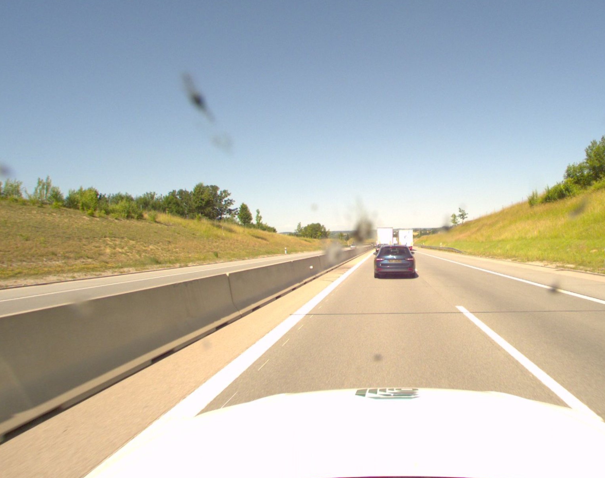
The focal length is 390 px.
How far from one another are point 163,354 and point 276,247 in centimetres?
6943

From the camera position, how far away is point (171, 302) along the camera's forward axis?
22.2 ft

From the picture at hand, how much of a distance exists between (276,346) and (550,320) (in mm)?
4994

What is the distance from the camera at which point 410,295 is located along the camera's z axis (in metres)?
10.6

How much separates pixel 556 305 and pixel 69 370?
881cm

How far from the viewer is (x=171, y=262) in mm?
36114

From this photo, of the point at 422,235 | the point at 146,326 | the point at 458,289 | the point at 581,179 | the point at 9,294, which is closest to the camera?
the point at 146,326

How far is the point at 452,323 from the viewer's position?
21.9ft

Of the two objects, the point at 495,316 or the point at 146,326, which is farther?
the point at 495,316

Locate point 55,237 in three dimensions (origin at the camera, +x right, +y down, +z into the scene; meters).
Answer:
(-16.96, -0.10, 31.72)

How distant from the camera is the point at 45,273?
24825 millimetres

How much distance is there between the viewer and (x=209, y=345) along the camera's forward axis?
6.42 meters

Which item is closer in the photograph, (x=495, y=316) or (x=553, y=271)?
(x=495, y=316)

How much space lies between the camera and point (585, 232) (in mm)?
22954

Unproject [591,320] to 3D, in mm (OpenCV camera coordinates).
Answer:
(5376, 1505, 6252)

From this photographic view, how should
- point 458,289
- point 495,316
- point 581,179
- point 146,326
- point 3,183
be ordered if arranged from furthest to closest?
1. point 581,179
2. point 3,183
3. point 458,289
4. point 495,316
5. point 146,326

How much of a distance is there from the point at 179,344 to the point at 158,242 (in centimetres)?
3825

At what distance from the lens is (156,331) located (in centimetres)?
623

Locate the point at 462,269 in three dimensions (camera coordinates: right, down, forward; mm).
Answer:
(8900, 1657, 20058)

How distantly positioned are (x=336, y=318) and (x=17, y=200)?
130 ft

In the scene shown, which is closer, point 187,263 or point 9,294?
point 9,294

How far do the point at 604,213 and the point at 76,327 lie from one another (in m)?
30.3

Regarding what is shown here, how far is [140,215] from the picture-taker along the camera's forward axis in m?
50.7
